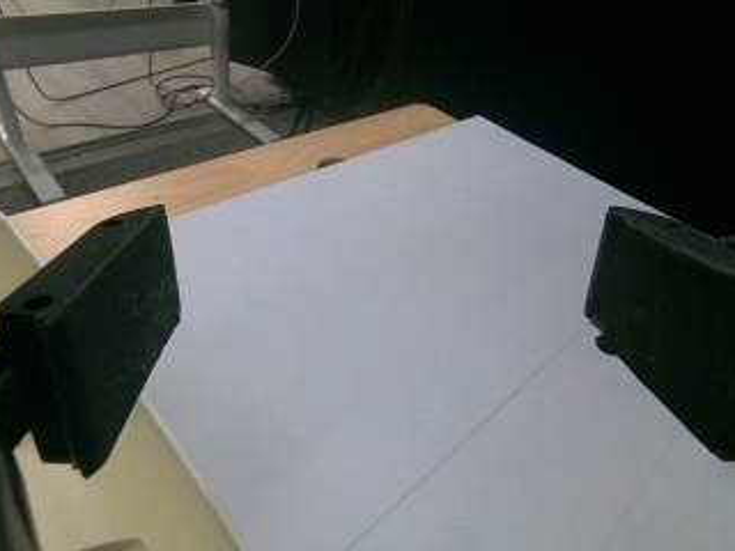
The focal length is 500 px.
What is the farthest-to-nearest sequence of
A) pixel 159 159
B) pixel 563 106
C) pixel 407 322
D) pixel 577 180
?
pixel 159 159 → pixel 563 106 → pixel 577 180 → pixel 407 322

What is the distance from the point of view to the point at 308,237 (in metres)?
0.443

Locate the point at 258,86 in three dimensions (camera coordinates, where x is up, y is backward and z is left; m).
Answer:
(0.871, -2.269, 0.501)

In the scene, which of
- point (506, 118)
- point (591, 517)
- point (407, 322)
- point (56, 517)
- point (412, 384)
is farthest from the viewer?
point (506, 118)

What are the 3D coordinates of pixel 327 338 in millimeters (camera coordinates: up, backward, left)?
(-46, -360, 29)

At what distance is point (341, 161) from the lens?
599 mm

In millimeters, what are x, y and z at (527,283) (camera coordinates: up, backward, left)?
(-7, -449, -142)

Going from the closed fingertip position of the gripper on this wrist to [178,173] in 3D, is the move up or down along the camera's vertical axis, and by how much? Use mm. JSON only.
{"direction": "up", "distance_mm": 104}

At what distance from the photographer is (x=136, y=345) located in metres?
0.082

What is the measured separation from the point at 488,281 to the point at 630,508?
20.1cm

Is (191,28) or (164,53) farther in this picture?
(164,53)

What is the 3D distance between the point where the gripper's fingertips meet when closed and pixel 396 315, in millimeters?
285

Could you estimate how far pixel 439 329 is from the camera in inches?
15.24

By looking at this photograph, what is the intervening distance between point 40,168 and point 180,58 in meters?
1.187

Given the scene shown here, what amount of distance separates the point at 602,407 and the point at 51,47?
6.034ft

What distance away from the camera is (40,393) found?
2.58 inches

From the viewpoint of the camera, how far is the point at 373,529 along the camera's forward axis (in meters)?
0.265

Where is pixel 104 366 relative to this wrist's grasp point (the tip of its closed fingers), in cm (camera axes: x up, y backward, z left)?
(-1.8, 3.5, 4.0)

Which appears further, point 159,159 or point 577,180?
point 159,159

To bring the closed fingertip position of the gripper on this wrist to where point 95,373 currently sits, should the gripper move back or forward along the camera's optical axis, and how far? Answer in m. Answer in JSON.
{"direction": "back", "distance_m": 0.038}

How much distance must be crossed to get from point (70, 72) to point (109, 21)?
0.653m

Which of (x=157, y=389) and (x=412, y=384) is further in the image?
(x=412, y=384)

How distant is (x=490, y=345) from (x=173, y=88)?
7.120 feet

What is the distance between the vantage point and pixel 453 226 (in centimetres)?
49.8

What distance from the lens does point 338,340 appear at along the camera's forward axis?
35.9 centimetres

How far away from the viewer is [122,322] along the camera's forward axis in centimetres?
7.8

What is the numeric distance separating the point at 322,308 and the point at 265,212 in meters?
0.131
